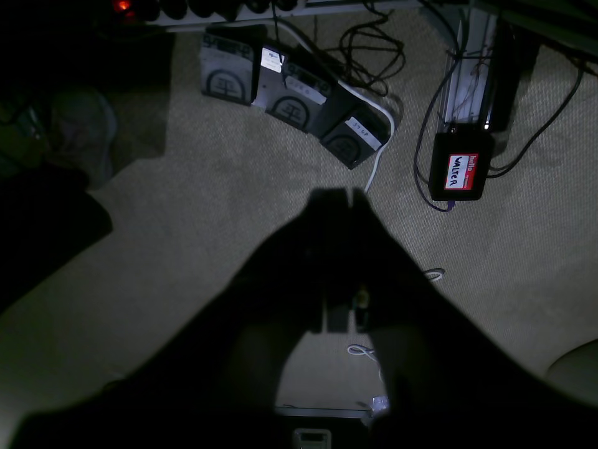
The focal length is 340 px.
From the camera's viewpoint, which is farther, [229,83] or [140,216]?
[140,216]

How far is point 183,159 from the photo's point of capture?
32.10 inches

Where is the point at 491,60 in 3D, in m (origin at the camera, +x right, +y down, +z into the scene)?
(0.323, -0.276, 0.535)

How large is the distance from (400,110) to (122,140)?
0.617 meters

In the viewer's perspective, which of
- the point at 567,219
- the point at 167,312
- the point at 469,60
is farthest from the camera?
the point at 167,312

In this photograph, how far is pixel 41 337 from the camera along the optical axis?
4.469 feet

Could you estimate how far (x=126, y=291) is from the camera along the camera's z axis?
113.4 cm

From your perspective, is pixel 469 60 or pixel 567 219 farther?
pixel 567 219

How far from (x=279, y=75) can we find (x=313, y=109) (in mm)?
84

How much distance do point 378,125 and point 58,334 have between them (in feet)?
4.525

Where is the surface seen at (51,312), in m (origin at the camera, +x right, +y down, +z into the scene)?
(-0.857, 0.308, 1.264)

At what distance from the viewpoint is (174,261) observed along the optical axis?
3.339 ft

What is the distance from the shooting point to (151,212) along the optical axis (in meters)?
0.923

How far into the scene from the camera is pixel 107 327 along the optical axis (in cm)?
127.1

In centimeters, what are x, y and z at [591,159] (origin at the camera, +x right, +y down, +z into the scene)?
(63.9, -14.2, 67.1)

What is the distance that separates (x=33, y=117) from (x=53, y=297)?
79.2cm

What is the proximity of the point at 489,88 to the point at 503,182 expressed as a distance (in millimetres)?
270

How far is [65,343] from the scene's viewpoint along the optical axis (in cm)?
136.7

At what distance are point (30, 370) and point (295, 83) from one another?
5.384 feet

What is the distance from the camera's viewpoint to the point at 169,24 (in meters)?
0.545

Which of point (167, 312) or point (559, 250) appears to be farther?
point (167, 312)

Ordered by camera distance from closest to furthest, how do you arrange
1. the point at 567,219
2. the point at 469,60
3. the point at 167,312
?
1. the point at 469,60
2. the point at 567,219
3. the point at 167,312

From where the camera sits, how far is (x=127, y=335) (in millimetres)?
1286
